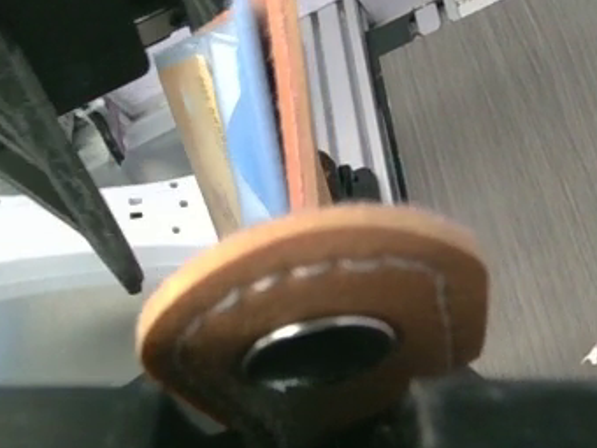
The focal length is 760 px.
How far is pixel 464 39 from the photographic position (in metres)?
0.637

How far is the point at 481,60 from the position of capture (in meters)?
0.615

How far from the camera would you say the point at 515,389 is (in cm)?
3.5

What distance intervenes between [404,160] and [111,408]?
59.1cm

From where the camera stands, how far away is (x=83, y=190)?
205 mm

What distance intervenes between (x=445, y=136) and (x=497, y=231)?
10.0 centimetres

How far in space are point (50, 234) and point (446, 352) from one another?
41.5 cm

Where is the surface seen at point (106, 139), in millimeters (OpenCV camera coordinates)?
(-204, -91, 816)

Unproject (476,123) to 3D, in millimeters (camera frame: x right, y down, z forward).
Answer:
(141, -80, 592)

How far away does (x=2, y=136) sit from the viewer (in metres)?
0.203

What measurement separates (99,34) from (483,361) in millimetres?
365

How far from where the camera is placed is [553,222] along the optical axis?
521 mm

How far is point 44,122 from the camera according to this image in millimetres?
196

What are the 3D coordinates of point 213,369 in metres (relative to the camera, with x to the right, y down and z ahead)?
(-0.008, 0.014, 0.075)

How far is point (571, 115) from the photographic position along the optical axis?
0.549 meters

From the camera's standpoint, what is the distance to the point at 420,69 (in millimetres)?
649
